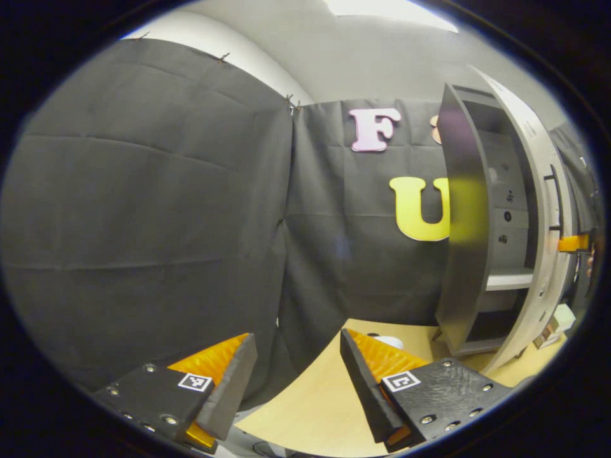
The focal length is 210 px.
How far away from the viewer does the cabinet @ (468, 216) sit, in inches? Tell me briefly. -> About 16.8 inches.
Now find how far point (143, 301) is from the cabinet @ (468, 216). Use inches. Tell me briefly. -> Just about 38.2 inches.
Distance, point (359, 132) to point (323, 201), in inches? Tell me briefly. -> 18.9 inches
So how far away from us is point (365, 282) in this picture, in inches? Tell me briefly. -> About 34.8 inches.
Estimate how far from the lens point (359, 132) is. Use inches. Answer in a sentence. -> The camera is 37.5 inches from point (359, 132).
distance from camera to point (366, 156), in inches? Tell me briefly. -> 36.6 inches, roughly.
Quick check: how far is point (322, 133) from point (365, 282), in inches? Answer in a sentence. -> I'd say 36.5 inches.
